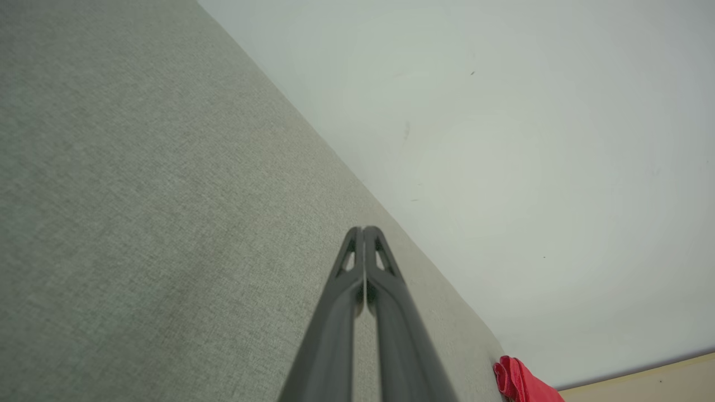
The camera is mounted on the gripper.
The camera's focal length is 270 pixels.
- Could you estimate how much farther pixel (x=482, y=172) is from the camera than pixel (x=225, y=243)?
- The distance from the camera to pixel (x=482, y=172) minus the distance to pixel (x=225, y=243) comes out to 44.9 centimeters.
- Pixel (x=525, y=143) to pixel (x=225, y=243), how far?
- Measured point to point, pixel (x=525, y=143) and pixel (x=225, y=243) are 61.8 centimeters apart.
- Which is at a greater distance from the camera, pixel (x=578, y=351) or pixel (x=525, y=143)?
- From the camera's viewpoint, the farther of pixel (x=578, y=351) and pixel (x=525, y=143) is pixel (x=578, y=351).
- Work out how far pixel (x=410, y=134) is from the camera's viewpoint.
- The estimated depth of pixel (x=410, y=134) from the camera is 58.8 centimeters.
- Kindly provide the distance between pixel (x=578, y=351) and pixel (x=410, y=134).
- The vector from pixel (x=578, y=351) to pixel (x=410, y=134) has a length of 109.3 centimeters.
